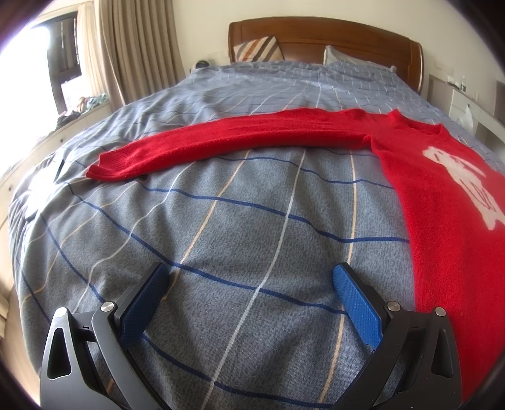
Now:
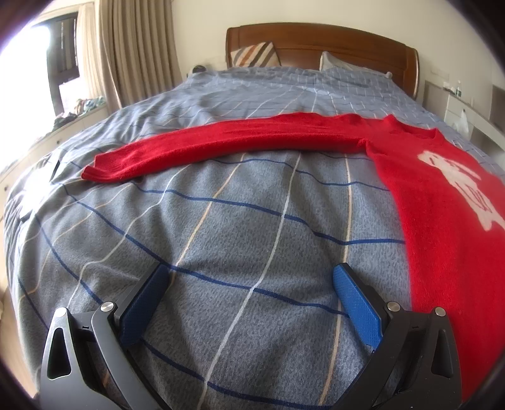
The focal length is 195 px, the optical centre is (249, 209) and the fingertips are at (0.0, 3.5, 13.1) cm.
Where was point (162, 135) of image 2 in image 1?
[165, 132]
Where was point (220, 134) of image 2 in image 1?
[224, 130]
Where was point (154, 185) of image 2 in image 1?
[159, 184]
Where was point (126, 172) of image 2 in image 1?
[130, 170]
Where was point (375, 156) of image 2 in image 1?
[380, 153]
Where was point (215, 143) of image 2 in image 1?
[219, 140]
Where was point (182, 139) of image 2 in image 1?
[186, 136]
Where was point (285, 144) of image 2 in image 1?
[289, 141]
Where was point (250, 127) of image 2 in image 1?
[254, 123]
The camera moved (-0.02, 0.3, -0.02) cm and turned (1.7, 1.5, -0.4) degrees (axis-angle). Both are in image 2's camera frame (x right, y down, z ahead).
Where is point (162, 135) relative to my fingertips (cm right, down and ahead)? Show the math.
In image 1: (165, 132)
Lens distortion: too large to triangulate
Depth: about 22.5 cm
Right of the camera: about -11.6 cm
Down from the camera: about -9.7 cm
Offset = (right, down, depth) - fingertips = (-11.6, -9.7, 22.5) - (0.0, 3.5, 13.1) = (-11.6, -13.2, 9.4) cm
Would the fingertips close on that exact spot? no
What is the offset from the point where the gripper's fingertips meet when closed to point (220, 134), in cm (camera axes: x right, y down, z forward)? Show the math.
In image 1: (224, 130)
Lens distortion: small
Corrected for the turn = (224, 130) rotated by (-1.7, -1.5, 0.4) degrees = (220, 136)
Disparity in y = 136 - 134 = 2 px, too small to triangulate
Depth: about 20.3 cm
Right of the camera: about -3.3 cm
Down from the camera: about -8.3 cm
Offset = (right, down, depth) - fingertips = (-3.3, -8.3, 20.3) - (0.0, 3.5, 13.1) = (-3.3, -11.8, 7.2) cm
Would the fingertips close on that exact spot? no
